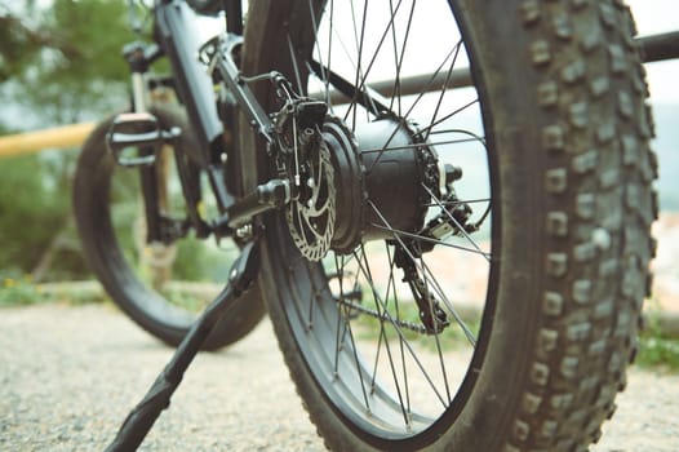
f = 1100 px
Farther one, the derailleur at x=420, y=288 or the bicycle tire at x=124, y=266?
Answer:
bicycle tire
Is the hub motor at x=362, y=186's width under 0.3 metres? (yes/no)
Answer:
Yes
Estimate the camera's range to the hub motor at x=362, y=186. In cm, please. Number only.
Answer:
158.7
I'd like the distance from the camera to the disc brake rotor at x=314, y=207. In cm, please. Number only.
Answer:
166.6
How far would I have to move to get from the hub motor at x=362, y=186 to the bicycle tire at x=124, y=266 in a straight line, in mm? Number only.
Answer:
1356
